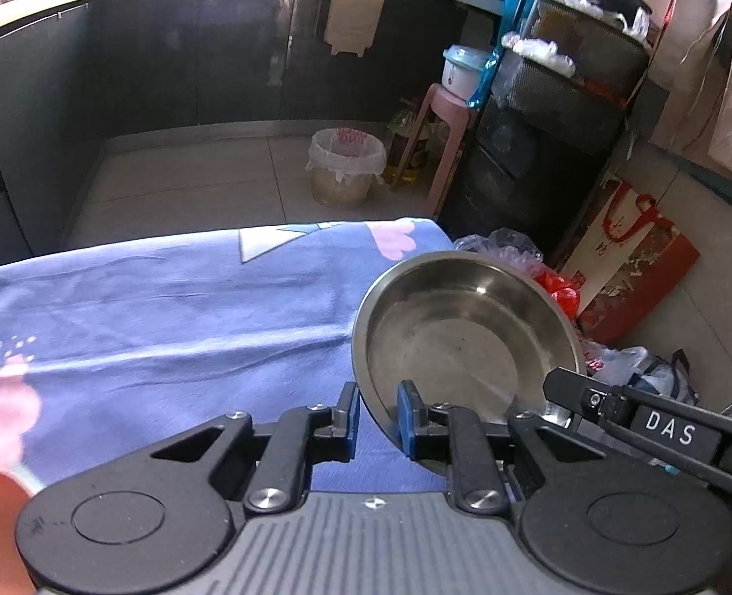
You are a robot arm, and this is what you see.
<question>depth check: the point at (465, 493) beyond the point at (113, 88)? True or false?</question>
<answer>False.</answer>
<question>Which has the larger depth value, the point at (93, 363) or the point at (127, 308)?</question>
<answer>The point at (127, 308).</answer>
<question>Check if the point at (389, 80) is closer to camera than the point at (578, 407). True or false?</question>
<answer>False.</answer>
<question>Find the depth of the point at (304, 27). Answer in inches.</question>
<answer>43.1 inches.</answer>
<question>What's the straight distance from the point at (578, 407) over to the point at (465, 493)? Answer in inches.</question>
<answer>4.2 inches.</answer>
